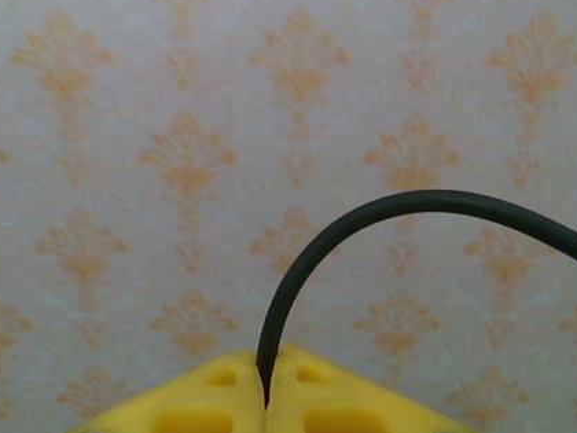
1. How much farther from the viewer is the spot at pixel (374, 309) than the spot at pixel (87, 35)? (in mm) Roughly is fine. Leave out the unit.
73
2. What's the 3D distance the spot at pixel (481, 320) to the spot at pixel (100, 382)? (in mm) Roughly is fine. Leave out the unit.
274
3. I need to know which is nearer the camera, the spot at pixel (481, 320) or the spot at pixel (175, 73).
spot at pixel (175, 73)
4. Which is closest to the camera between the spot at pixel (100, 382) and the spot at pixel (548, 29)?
spot at pixel (548, 29)
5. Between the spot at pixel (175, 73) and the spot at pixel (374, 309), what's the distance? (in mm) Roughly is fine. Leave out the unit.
206
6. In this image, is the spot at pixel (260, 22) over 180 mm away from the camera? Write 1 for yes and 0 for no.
1
